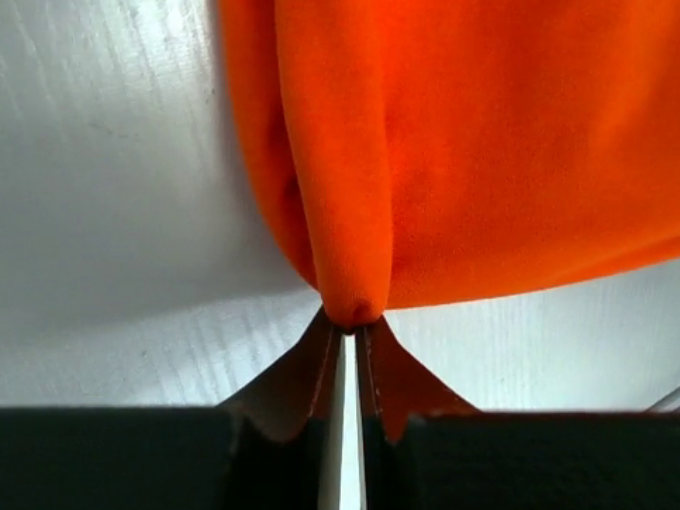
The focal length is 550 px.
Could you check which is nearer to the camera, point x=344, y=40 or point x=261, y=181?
Point x=344, y=40
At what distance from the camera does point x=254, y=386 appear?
Approx. 8.7cm
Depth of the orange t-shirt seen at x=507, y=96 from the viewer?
Approx. 12.9cm
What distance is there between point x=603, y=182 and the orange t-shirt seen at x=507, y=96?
Approx. 4.3cm
